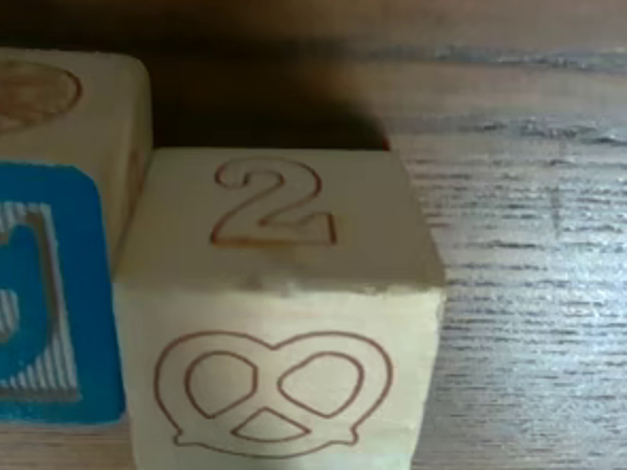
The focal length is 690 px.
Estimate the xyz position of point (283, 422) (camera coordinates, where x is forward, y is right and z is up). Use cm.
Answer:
(6.7, -0.3, -1.9)

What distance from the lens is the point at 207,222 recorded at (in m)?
0.068

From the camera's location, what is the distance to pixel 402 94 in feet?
0.282

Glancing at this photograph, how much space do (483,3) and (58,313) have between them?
2.26 inches

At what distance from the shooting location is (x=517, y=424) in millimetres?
116

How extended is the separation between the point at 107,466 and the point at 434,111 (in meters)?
0.080

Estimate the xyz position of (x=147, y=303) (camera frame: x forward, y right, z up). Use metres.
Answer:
(0.060, -0.015, -0.006)

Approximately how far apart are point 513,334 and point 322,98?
0.048m

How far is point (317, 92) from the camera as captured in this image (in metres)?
0.085

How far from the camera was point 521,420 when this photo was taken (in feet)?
0.379

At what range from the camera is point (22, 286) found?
59 mm

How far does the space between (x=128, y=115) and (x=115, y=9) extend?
0.019 metres

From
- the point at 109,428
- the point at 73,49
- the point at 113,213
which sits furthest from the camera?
the point at 109,428

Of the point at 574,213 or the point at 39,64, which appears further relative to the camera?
the point at 574,213

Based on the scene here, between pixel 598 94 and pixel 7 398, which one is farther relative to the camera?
pixel 598 94

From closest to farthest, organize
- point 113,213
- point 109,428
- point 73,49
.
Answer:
1. point 113,213
2. point 73,49
3. point 109,428

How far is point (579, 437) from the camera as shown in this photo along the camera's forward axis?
11.8cm

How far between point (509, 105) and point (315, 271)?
40 mm

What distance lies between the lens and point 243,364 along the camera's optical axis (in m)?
0.063

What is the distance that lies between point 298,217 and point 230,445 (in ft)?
0.079

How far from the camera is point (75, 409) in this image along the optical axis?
67 millimetres

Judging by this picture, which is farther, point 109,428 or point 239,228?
point 109,428

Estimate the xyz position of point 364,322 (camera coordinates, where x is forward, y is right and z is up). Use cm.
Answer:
(6.2, 0.5, -0.8)
